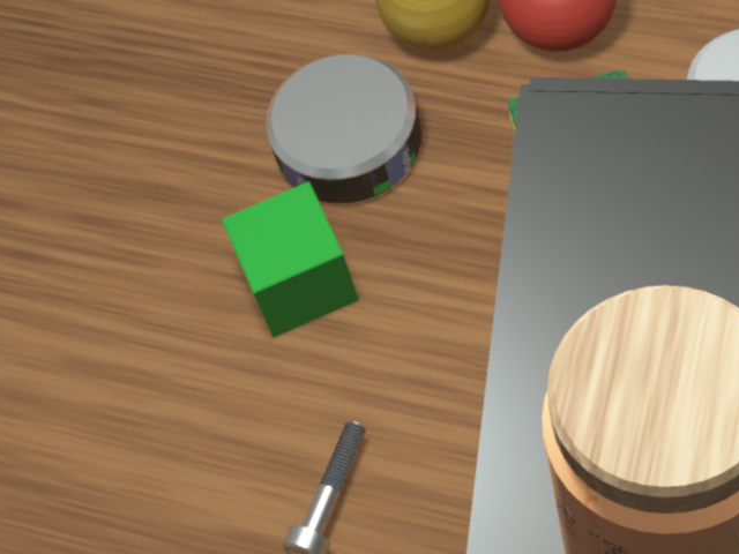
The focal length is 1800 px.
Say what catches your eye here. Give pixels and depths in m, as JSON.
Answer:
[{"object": "bolt", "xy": [326, 496], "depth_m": 0.905}, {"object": "jar", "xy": [667, 428], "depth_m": 0.458}, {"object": "block", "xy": [291, 259], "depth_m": 0.939}, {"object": "can", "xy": [344, 128], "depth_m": 0.995}]

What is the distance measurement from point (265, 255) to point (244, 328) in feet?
0.189

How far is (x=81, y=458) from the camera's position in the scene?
0.958 meters

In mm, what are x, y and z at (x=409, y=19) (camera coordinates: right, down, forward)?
(22, -145, 1011)

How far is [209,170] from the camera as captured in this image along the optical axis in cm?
103.9

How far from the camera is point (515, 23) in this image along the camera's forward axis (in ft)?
3.319

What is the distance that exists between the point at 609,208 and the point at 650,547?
8.53 inches

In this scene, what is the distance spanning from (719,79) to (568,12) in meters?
0.149

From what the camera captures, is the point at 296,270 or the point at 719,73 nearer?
the point at 719,73

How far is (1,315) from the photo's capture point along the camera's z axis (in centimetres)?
101.2

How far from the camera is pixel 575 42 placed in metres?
1.011

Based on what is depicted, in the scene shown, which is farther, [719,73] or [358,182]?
[358,182]

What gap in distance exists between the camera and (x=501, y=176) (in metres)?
1.005

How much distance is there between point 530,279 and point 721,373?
0.199 metres

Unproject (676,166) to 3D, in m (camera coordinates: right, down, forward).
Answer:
(0.115, -0.041, 0.673)

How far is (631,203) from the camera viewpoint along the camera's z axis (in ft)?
2.191

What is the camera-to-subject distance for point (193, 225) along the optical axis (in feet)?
3.352
